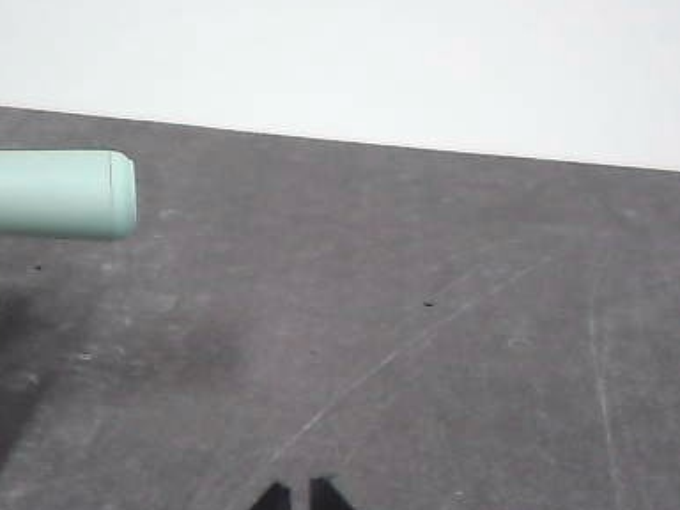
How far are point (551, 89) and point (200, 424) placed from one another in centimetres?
49.1

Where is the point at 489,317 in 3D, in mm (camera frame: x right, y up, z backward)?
(86, -37, -466)

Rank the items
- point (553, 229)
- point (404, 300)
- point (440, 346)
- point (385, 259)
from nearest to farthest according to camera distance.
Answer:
point (440, 346), point (404, 300), point (385, 259), point (553, 229)

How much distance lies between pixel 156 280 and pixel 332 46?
324 millimetres

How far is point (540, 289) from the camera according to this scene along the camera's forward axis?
50.8 centimetres

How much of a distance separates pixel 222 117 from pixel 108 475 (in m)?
0.472

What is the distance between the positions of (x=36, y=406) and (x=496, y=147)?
0.508 meters

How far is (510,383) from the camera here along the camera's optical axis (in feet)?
1.337

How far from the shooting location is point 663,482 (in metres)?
0.350

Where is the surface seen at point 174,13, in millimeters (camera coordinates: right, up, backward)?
(-141, 205, -693)

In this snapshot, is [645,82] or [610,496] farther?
[645,82]

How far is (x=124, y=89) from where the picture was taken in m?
0.721

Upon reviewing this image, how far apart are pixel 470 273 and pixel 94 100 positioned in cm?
39.8

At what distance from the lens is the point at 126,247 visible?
496 mm

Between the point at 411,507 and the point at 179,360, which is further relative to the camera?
the point at 179,360

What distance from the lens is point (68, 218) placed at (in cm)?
26.9

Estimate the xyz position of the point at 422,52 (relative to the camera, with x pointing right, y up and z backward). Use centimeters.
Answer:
(6.9, 17.2, -70.3)

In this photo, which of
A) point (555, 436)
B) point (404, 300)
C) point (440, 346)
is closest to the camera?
point (555, 436)

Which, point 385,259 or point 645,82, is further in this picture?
point 645,82

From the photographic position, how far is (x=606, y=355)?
0.444 m

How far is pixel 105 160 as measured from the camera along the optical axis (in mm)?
277

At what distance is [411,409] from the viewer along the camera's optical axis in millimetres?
376

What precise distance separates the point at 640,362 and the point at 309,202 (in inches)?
10.22
